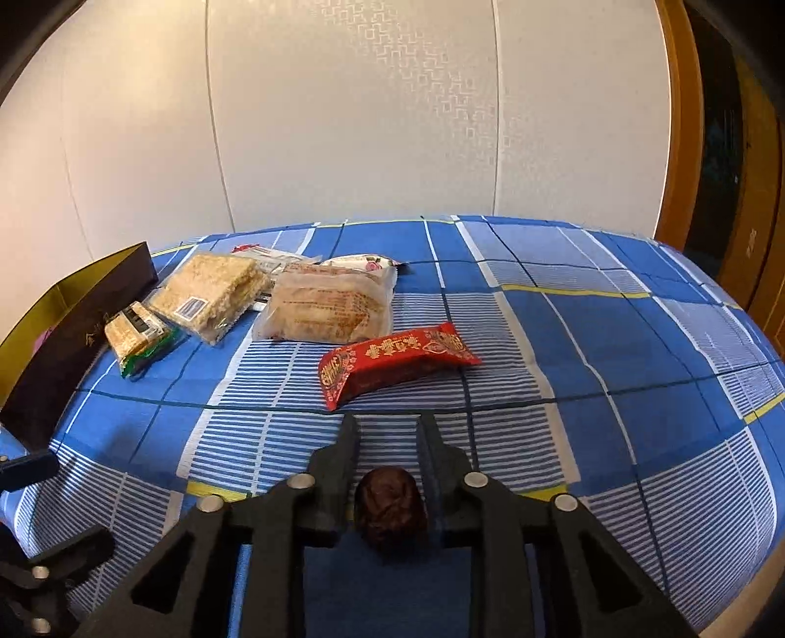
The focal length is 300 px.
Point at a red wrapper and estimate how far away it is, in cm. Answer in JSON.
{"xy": [350, 371], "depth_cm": 14.2}
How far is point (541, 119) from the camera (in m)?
0.295
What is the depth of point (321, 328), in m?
0.174
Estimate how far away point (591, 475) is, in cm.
9.9
